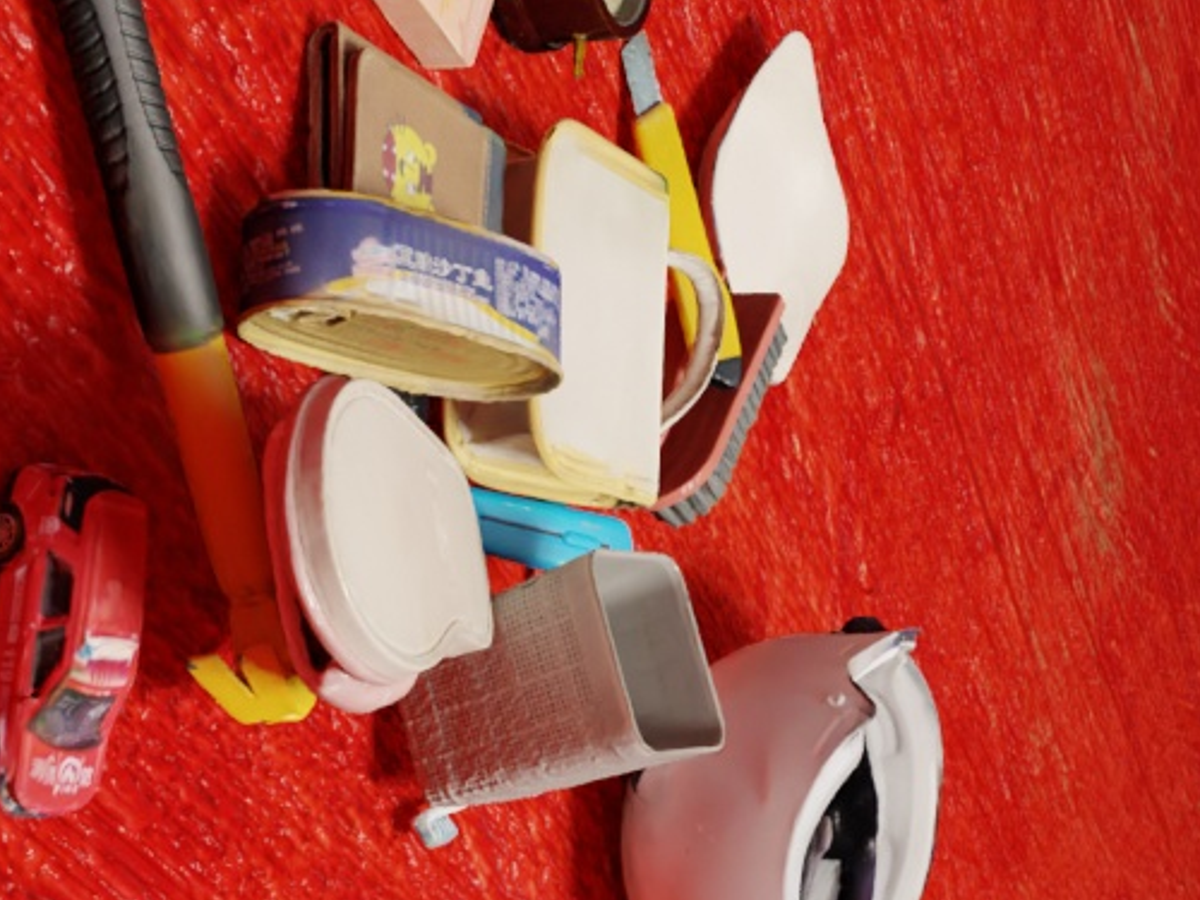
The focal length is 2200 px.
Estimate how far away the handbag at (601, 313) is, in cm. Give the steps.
Edge pixels: (630, 153), (505, 493)
Physical size across the view ≈ 16.9 cm
Apparent size = √((630 − 505)² + (493 − 153)²) = 362 px
Depth = focal length × physical size ÷ apparent size = 2200 × 16.9 ÷ 362 = 102.7 cm
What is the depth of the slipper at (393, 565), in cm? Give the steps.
Edge pixels: (329, 376), (391, 706)
Physical size across the view ≈ 12.3 cm
Apparent size = √((391 − 329)² + (706 − 376)²) = 336 px
Depth = focal length × physical size ÷ apparent size = 2200 × 12.3 ÷ 336 = 80.5 cm
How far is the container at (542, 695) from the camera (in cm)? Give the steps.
Edge pixels: (401, 716), (701, 640)
Physical size across the view ≈ 13.5 cm
Apparent size = √((701 − 401)² + (716 − 640)²) = 309 px
Depth = focal length × physical size ÷ apparent size = 2200 × 13.5 ÷ 309 = 96.1 cm
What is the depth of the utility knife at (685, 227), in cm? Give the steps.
Edge pixels: (628, 39), (726, 383)
Physical size across the view ≈ 18.3 cm
Apparent size = √((726 − 628)² + (383 − 39)²) = 358 px
Depth = focal length × physical size ÷ apparent size = 2200 × 18.3 ÷ 358 = 112.5 cm
